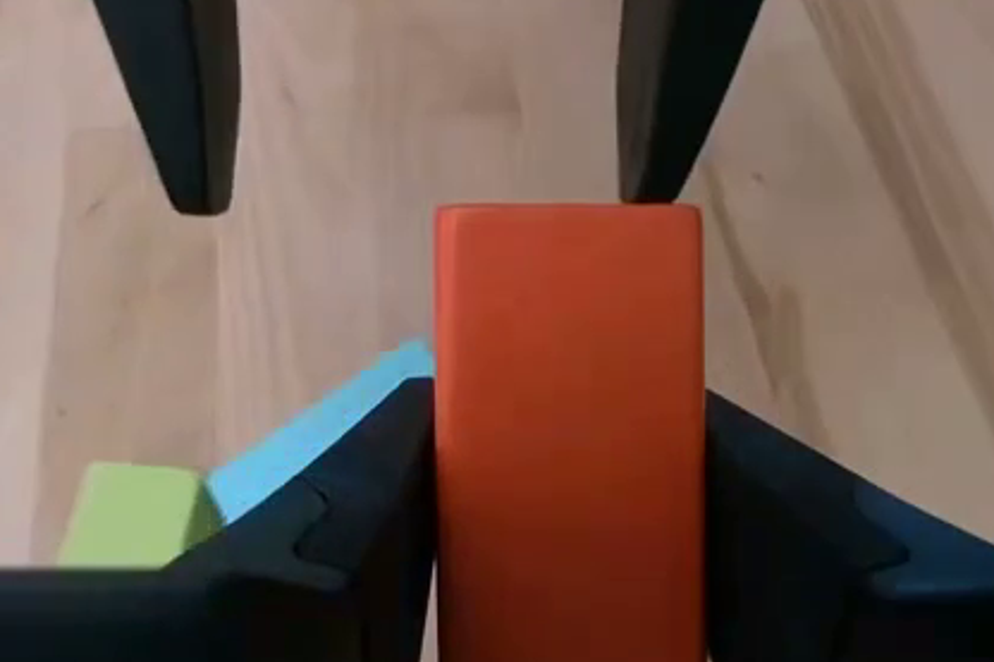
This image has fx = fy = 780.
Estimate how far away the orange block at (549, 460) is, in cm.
7.9
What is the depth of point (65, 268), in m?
0.222
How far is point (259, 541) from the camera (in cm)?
6.3
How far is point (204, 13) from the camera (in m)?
0.077
